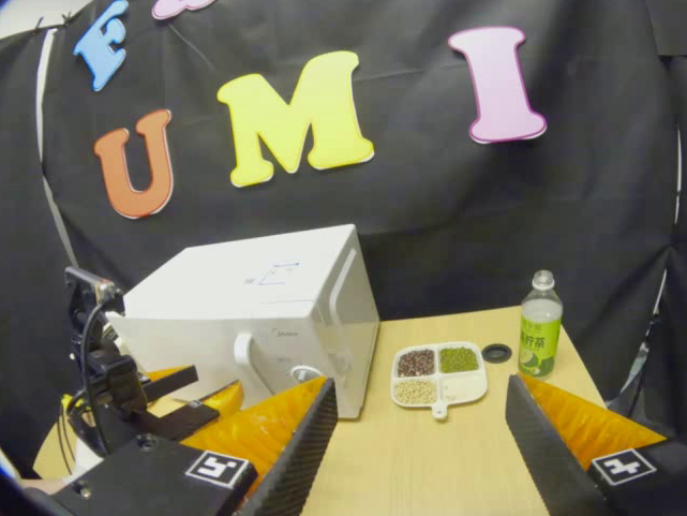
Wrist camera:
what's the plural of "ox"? The plural of "ox" is "oxen".
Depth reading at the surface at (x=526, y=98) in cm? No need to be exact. 57 cm
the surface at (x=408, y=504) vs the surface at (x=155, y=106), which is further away the surface at (x=155, y=106)
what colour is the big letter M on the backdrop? Yellow
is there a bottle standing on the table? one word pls Yes
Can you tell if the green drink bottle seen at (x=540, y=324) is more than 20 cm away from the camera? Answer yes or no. yes
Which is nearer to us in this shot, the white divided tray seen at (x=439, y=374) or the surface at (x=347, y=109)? the white divided tray seen at (x=439, y=374)
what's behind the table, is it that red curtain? The curtain behind the table is black, not red.
